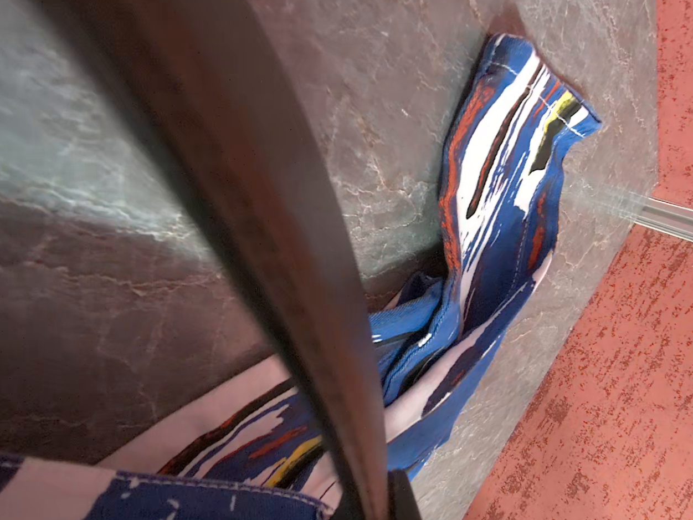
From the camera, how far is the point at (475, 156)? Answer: 22.0 centimeters.
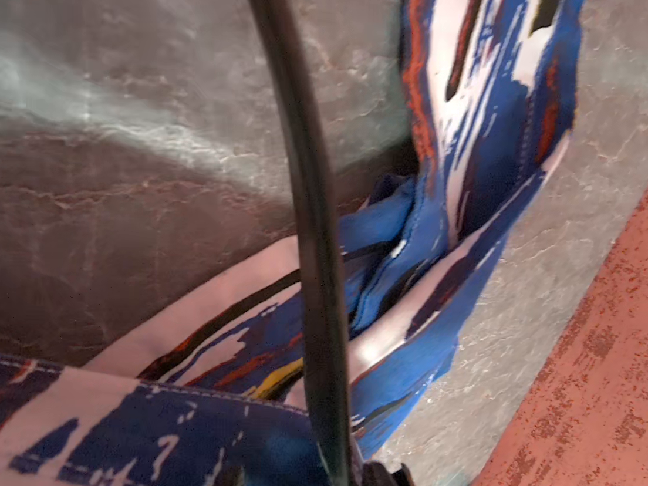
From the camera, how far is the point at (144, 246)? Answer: 14.9 centimeters.
